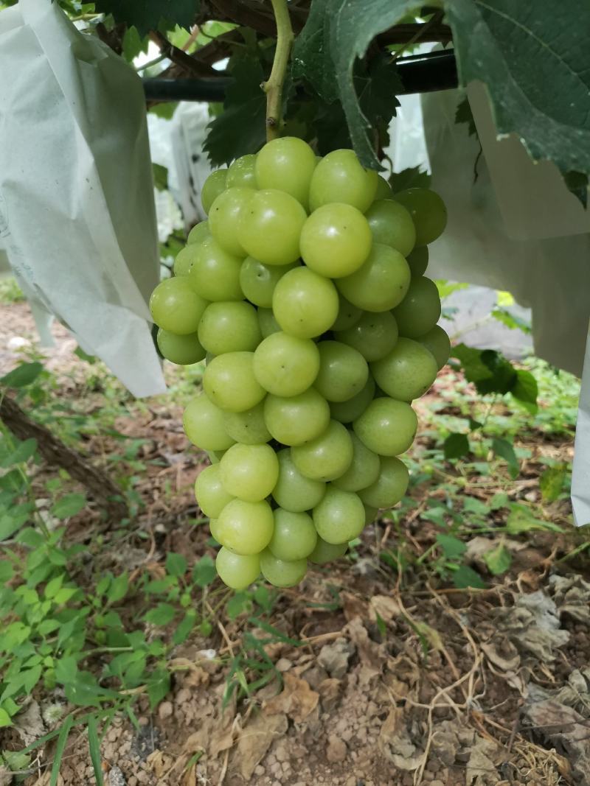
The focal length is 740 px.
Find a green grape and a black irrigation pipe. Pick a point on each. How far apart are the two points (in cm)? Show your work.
Green grape: pixel (271, 227), depth: about 25.9 cm
Black irrigation pipe: pixel (407, 68), depth: about 36.1 cm
Gap in the image plane: about 11.8 cm
Depth gap = 36.1 - 25.9 = 10.2 cm
Distance = sqrt(gap in the image plane^2 + depth gap^2) = sqrt(11.8^2 + 10.2^2) = 15.6 cm
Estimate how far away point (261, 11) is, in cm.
35.9
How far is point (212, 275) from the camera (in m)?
0.286
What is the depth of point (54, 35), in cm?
34.9
